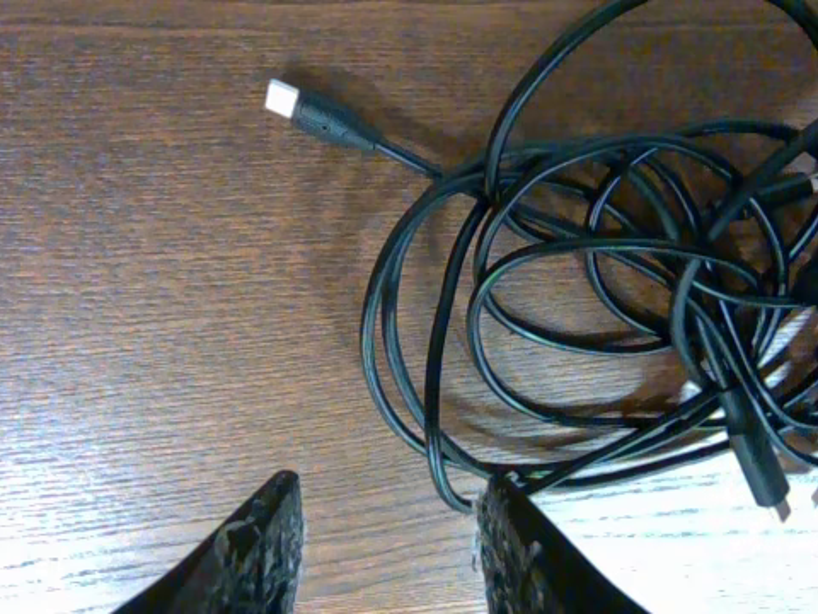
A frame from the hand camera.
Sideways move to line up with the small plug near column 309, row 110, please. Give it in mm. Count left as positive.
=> 22
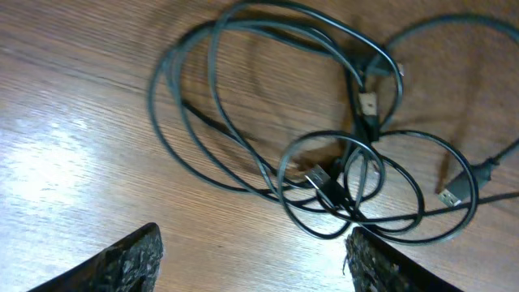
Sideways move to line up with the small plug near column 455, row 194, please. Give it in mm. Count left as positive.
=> -150
